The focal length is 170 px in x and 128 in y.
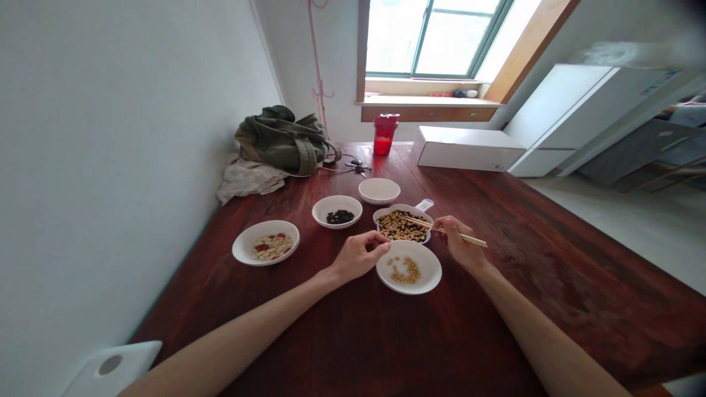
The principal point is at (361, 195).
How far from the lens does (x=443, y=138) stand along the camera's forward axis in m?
0.644

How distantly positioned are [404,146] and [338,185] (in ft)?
1.626

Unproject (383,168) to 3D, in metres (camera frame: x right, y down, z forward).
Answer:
(0.086, -0.141, 0.690)

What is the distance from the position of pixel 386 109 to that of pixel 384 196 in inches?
68.98

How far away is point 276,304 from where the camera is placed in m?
0.262

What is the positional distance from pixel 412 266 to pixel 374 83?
2515mm

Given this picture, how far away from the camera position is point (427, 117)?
1915 mm

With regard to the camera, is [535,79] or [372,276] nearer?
[372,276]

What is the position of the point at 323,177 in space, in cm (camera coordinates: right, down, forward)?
(-13.3, -8.1, 61.3)

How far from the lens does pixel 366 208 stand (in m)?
0.506

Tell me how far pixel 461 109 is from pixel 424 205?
206.1 cm

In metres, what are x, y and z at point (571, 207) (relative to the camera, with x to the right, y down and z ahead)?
(2.641, 0.197, 2.191)

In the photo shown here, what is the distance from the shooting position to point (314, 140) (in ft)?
2.008

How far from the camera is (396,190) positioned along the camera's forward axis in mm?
489

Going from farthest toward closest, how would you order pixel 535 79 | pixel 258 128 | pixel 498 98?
pixel 498 98
pixel 535 79
pixel 258 128

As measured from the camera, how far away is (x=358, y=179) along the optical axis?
611 mm

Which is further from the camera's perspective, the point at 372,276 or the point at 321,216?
the point at 321,216

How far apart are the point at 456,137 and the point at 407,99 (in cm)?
148.8

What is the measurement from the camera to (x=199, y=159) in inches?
19.06

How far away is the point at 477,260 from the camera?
31.4cm

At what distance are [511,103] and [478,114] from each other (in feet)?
1.045

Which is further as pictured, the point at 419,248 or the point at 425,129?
the point at 425,129

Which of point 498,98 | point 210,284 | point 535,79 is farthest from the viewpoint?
point 498,98
